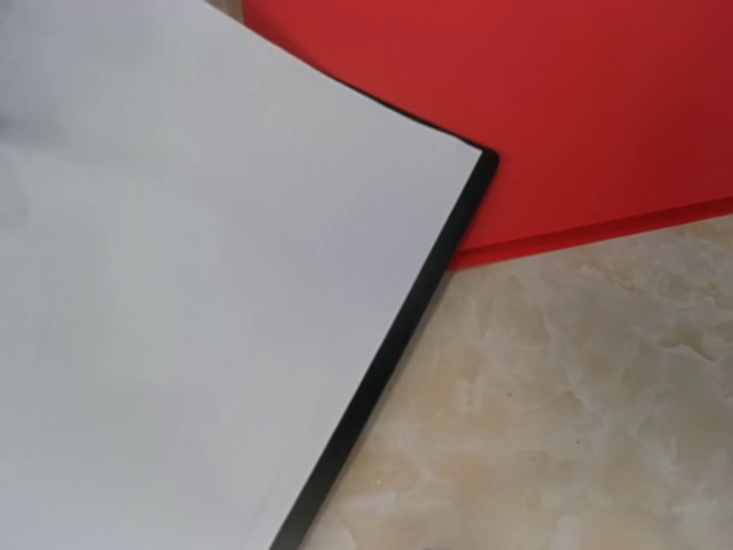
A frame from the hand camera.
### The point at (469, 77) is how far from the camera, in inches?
Approximately 10.4 inches.

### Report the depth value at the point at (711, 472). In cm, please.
Maybe 23.9 centimeters.

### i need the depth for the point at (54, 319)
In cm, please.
The depth is 25.4 centimeters.

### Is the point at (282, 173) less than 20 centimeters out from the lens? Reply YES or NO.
NO

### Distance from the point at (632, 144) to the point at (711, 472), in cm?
15.8 centimeters or so.

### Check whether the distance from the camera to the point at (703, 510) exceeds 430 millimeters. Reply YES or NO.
NO

